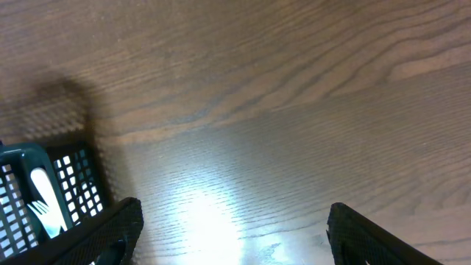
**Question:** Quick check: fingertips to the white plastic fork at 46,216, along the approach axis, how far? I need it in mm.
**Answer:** 174 millimetres from the fingertips.

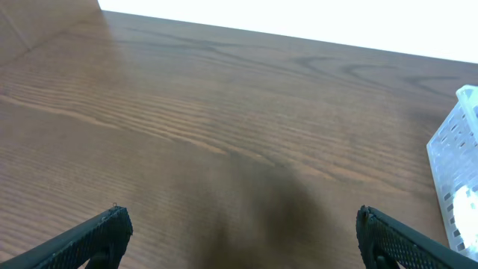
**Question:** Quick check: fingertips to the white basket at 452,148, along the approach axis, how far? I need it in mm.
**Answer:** 170 millimetres from the fingertips.

